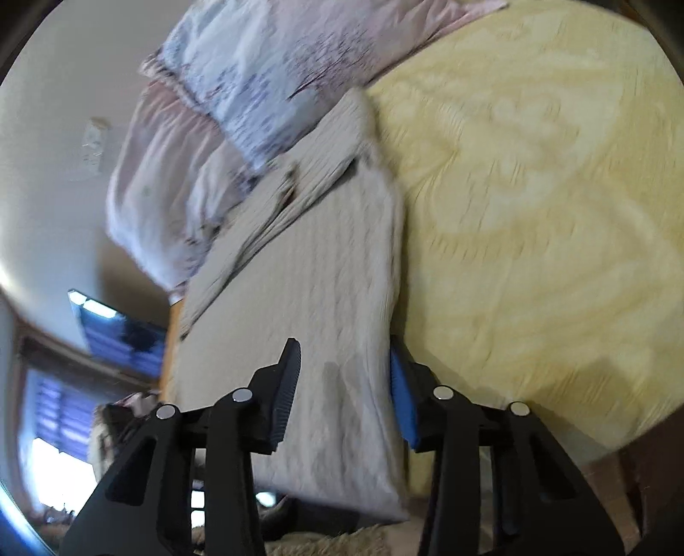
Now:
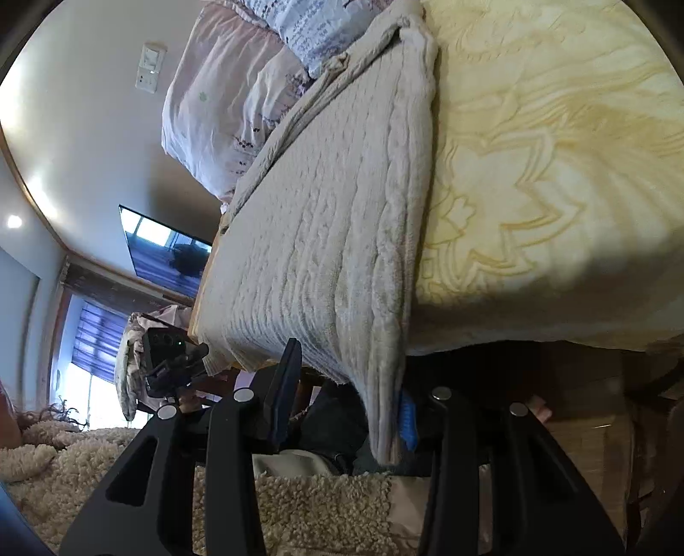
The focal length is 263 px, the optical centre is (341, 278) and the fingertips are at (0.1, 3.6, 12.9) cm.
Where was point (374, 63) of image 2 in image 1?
[326, 192]
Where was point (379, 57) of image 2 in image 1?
[332, 186]
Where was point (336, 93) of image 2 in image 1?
[290, 221]
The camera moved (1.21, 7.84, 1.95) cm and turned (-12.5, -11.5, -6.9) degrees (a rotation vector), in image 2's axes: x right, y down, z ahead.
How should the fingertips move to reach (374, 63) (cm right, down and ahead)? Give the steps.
Match in image 1: (326, 192)
Lens distortion: too large to triangulate
Depth ≈ 18.0 cm
Right of the camera ≈ 3.0 cm
Down from the camera ≈ -19.6 cm
Offset = (right, down, depth) − fingertips = (3.0, -19.6, 18.0) − (0.1, 3.6, 12.9) = (2.9, -23.2, 5.1) cm
Would the fingertips close on that exact spot? no
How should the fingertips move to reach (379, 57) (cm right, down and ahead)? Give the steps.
Match in image 1: (332, 186)
Lens distortion: too large to triangulate
Depth ≈ 17.3 cm
Right of the camera ≈ 3.5 cm
Down from the camera ≈ -19.9 cm
Offset = (right, down, depth) − fingertips = (3.5, -19.9, 17.3) − (0.1, 3.6, 12.9) = (3.4, -23.5, 4.4) cm
Would the fingertips close on that exact spot? no
